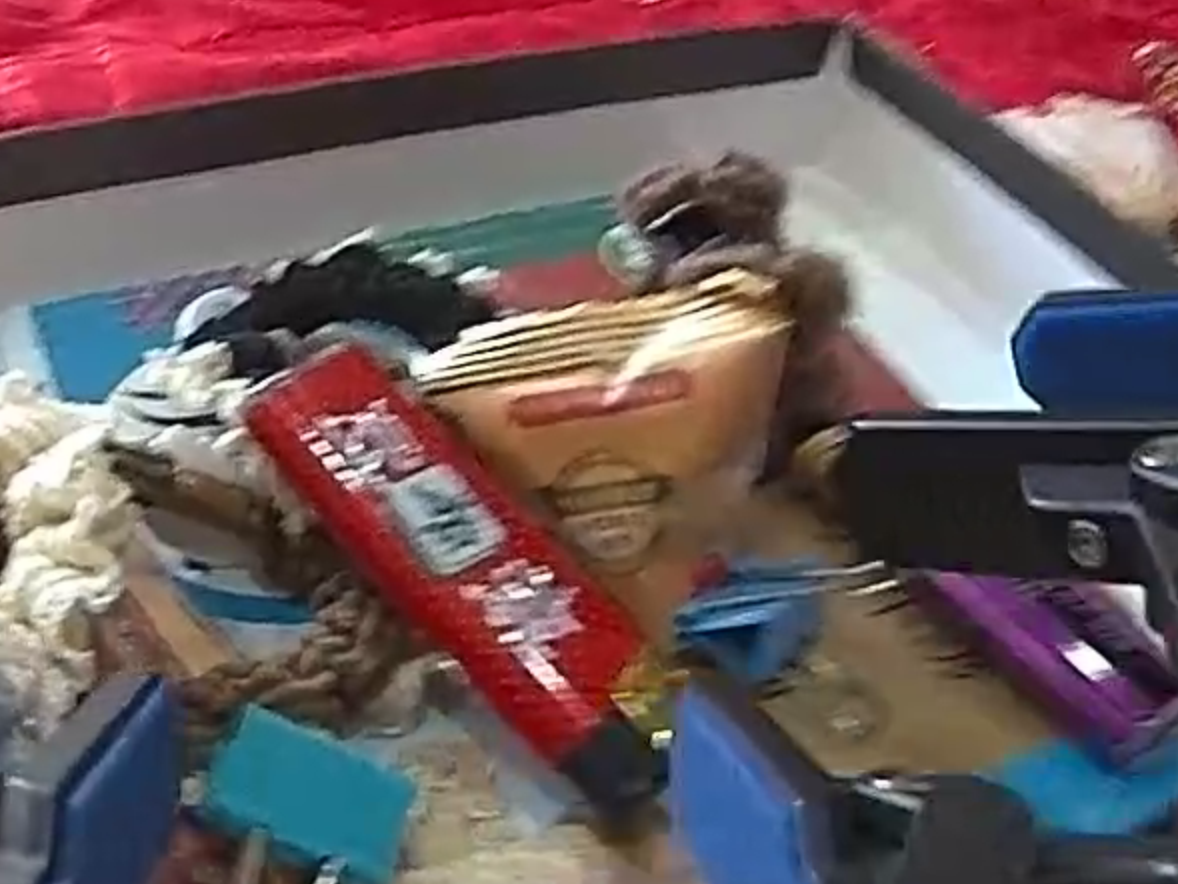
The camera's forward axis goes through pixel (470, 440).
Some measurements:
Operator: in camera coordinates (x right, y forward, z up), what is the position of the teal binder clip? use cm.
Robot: (-1.8, 18.6, -5.8)
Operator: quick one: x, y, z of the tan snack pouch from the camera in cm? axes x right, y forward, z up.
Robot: (2.6, 22.1, -1.0)
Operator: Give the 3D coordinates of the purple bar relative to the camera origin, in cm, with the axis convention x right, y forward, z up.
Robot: (9.5, 21.7, -5.0)
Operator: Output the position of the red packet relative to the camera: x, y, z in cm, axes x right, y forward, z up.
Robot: (-0.1, 20.5, -2.9)
